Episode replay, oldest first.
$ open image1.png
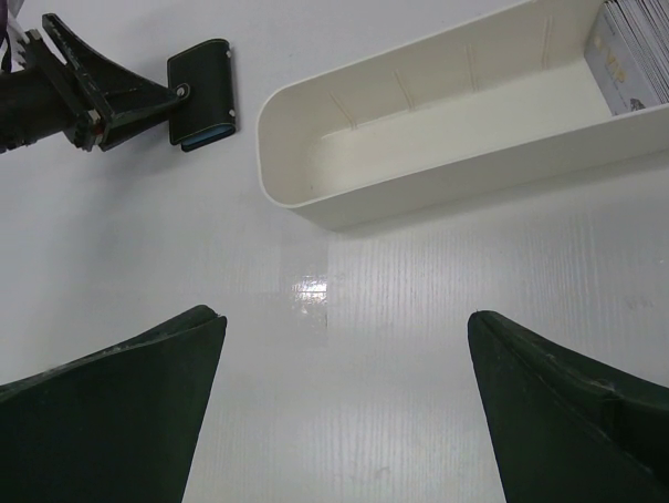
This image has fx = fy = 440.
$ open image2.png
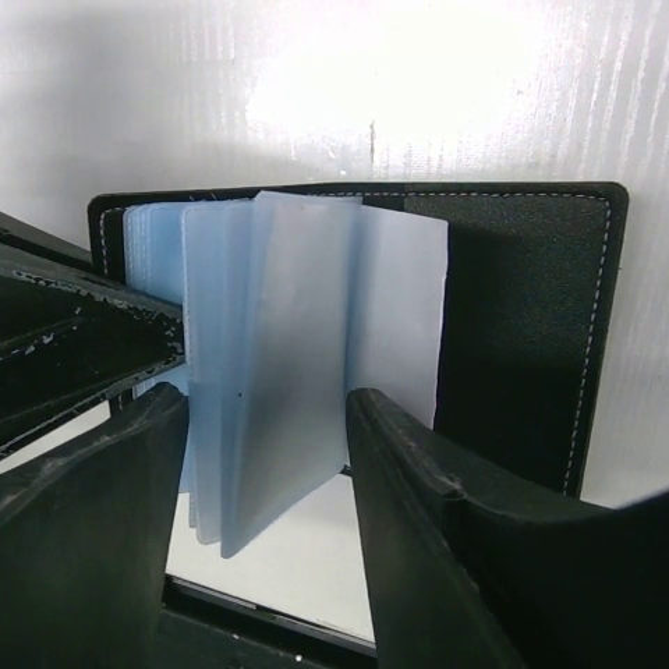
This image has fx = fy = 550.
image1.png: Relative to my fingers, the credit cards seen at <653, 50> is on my right.
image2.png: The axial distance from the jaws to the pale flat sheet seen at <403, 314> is twenty-four millimetres.
